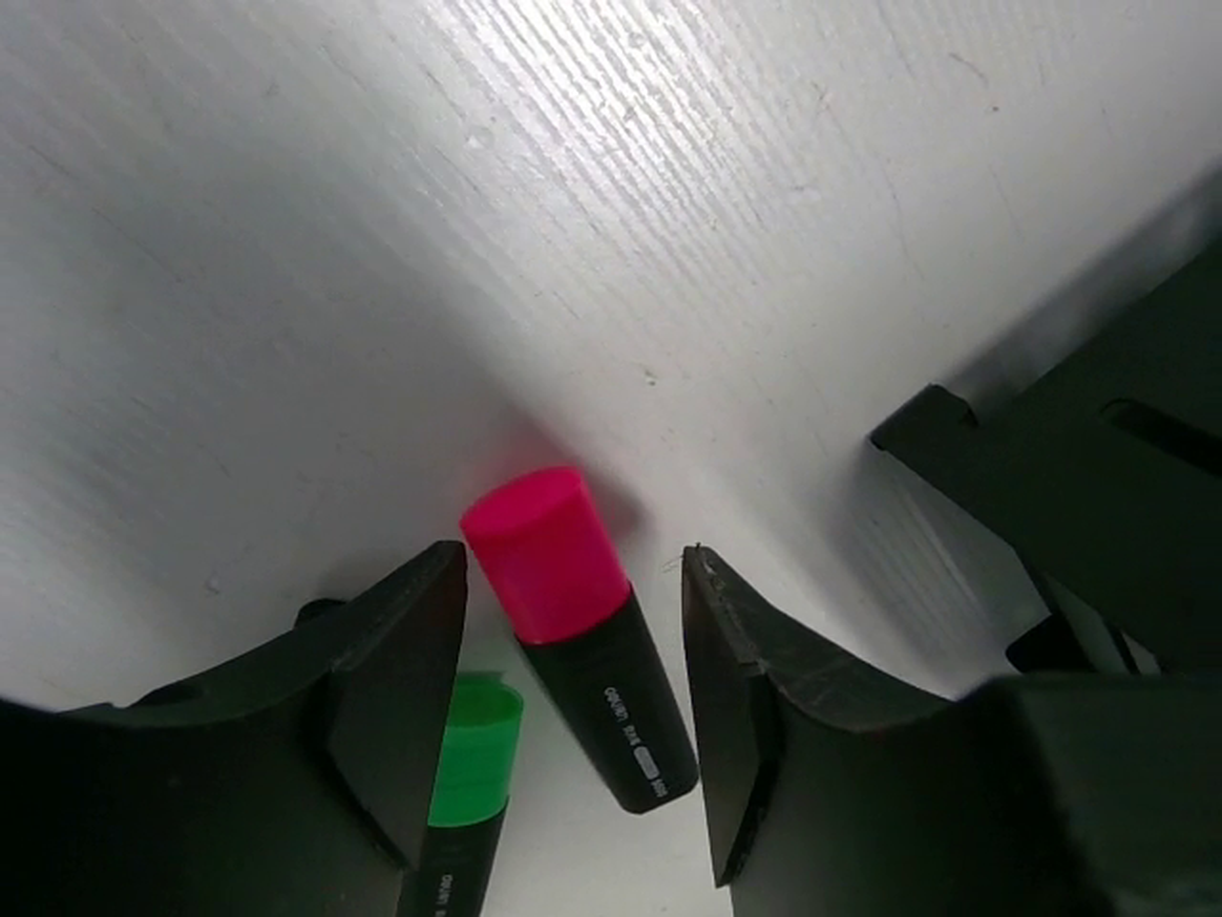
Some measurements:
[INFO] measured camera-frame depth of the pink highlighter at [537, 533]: 14 cm
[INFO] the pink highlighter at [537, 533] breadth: 3 cm
